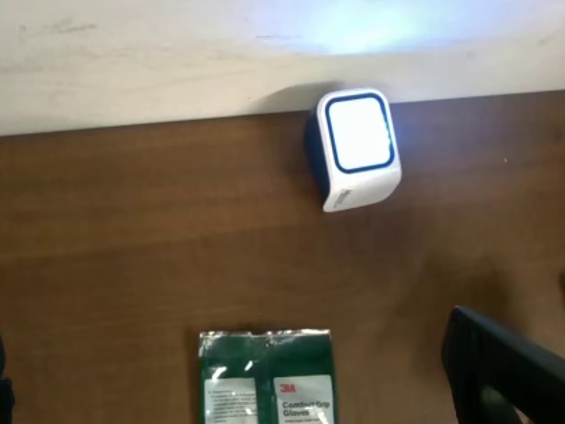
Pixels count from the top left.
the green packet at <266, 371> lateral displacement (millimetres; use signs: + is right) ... +40
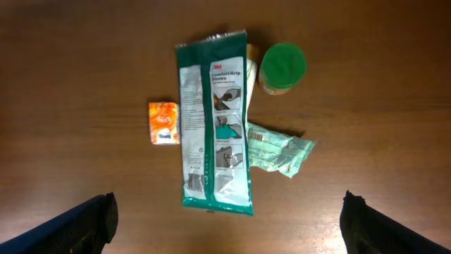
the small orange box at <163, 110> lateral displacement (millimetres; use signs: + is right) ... -110
